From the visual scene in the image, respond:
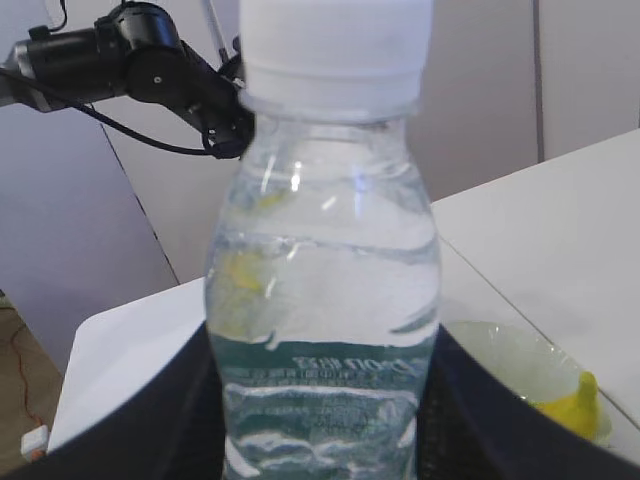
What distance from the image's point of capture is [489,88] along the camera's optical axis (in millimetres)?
1371

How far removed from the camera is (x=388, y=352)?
8.2 cm

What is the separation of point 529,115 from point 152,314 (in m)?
1.170

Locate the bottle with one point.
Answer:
(326, 269)

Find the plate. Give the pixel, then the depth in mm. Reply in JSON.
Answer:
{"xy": [499, 356], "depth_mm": 532}

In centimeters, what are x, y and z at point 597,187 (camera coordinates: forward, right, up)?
(81.0, 45.0, 5.6)

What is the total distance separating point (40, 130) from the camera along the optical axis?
122.1 centimetres

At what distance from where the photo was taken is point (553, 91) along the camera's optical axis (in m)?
1.353

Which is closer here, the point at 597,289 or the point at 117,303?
the point at 597,289

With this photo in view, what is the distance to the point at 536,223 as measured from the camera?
769 mm

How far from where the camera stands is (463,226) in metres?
0.812

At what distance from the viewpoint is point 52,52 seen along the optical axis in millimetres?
394

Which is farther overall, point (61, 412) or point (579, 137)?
point (579, 137)

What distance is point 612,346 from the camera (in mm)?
539

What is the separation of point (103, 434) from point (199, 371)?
20 millimetres

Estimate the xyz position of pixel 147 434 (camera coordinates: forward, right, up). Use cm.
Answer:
(6.9, -2.4, -3.0)

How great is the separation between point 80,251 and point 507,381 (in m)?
1.220

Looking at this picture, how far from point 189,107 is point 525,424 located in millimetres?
413

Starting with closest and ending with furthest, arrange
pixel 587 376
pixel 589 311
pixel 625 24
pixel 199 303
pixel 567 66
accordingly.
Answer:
pixel 587 376 → pixel 589 311 → pixel 199 303 → pixel 625 24 → pixel 567 66
